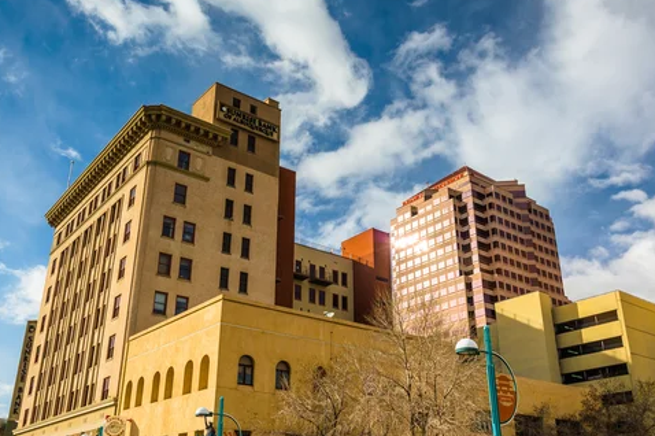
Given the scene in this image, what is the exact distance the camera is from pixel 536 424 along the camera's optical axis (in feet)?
156

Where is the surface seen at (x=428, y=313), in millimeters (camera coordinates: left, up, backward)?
(-5344, -5054, -32805)

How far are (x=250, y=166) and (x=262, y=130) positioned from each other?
15.1 ft

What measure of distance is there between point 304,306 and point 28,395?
31.5 m

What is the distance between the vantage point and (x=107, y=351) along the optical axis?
49.6 meters

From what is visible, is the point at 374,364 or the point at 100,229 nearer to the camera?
the point at 374,364

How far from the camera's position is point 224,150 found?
59104 mm

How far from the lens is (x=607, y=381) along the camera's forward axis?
57183mm

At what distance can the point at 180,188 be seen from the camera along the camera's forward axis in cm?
5462

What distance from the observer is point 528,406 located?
49.2m

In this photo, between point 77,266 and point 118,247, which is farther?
point 77,266

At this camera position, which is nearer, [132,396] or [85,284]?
[132,396]

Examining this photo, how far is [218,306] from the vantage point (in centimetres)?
3691

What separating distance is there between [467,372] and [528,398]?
73.9 ft

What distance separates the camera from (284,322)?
129 feet

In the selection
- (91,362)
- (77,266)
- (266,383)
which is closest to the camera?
(266,383)

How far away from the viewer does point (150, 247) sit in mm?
50507

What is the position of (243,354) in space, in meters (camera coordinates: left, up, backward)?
(4.98, -8.06, -36.77)

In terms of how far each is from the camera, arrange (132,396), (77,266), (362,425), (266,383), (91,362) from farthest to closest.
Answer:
(77,266)
(91,362)
(132,396)
(266,383)
(362,425)

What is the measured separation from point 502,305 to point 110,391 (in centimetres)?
4574

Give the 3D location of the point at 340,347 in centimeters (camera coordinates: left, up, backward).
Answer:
(-86, -857, -4102)

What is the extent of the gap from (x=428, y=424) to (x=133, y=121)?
40693mm

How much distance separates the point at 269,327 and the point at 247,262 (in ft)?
59.8
